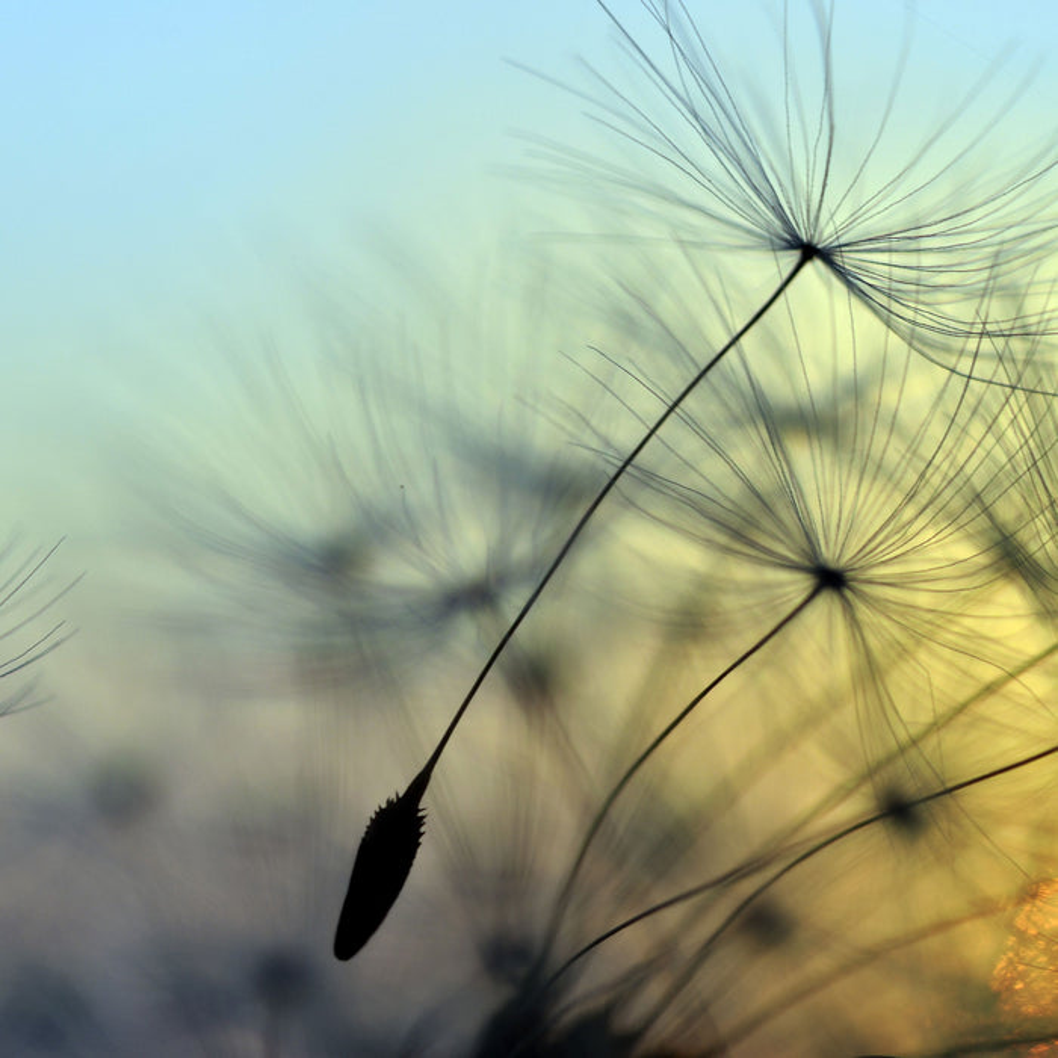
[request] What would the thin stem near (605,491) measure tip to tip?
[reply] 0.012 m
